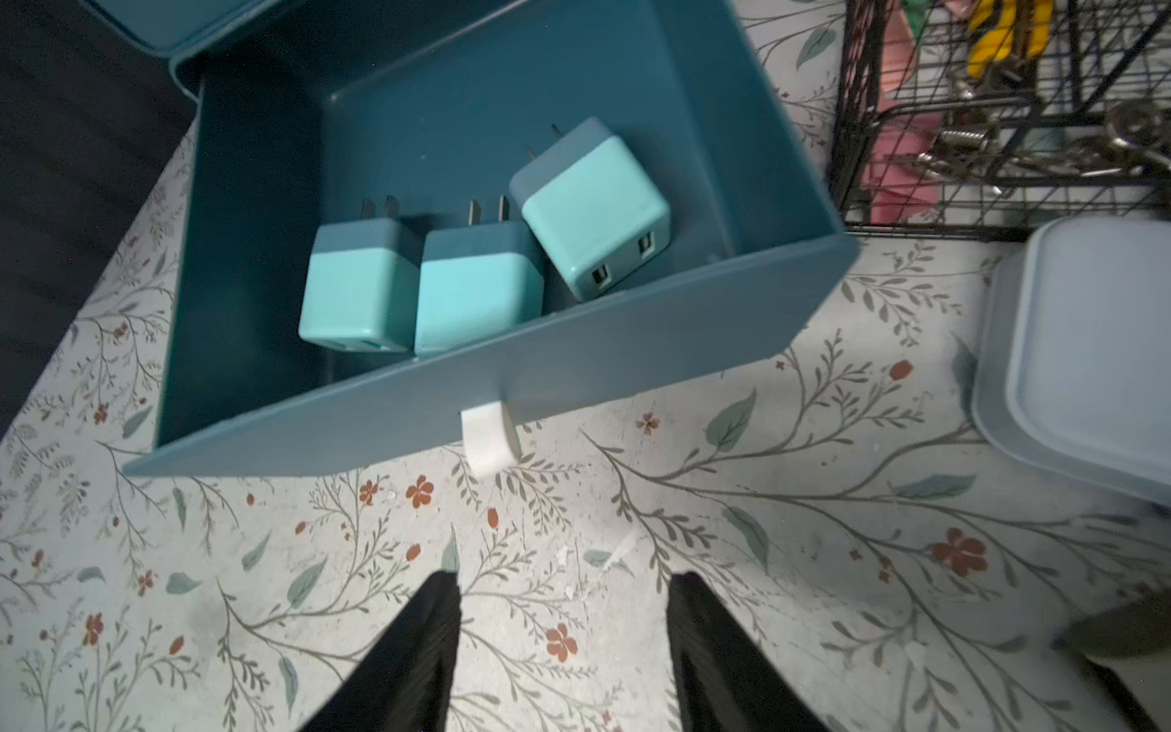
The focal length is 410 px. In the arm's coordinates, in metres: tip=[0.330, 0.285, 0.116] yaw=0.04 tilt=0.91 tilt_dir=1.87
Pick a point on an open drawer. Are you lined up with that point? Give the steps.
Open drawer: pixel (443, 405)
Where the gripper would land, going straight down: (643, 572)
Offset right in the picture ≈ -0.036 m
Offset up in the picture ≈ 0.043 m
Picture right, in the arm's axes = (cos(yaw), sin(yaw)) = (cos(0.04), sin(0.04)) = (0.999, 0.040)
Picture up, in the arm's axes = (-sin(yaw), cos(yaw)) = (-0.040, 0.999)
Move = offset right × picture right + offset up × picture up = -0.036 × (0.999, 0.040) + 0.043 × (-0.040, 0.999) = (-0.038, 0.042) m
Target = tip + move = (0.330, 0.285) + (-0.038, 0.042) = (0.292, 0.327) m
Length of the move = √((-0.038)² + 0.042²) = 0.057 m
Lined up (within 0.02 m)? 0.057 ≥ 0.02, so no
